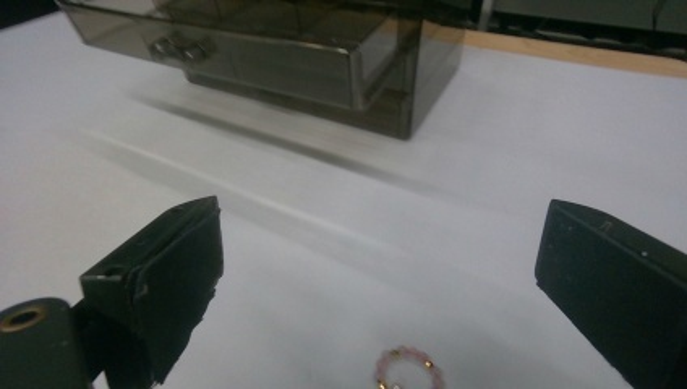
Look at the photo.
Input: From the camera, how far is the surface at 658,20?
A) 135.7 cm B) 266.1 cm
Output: A
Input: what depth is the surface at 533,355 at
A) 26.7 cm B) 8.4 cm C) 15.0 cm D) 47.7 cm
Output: C
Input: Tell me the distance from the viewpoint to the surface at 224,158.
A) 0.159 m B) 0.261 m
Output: B
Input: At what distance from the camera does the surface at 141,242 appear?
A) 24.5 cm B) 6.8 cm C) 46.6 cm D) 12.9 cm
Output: B
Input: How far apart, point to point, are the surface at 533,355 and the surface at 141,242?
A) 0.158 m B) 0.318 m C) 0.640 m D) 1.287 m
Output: A
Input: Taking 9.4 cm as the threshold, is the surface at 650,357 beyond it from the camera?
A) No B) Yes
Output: A
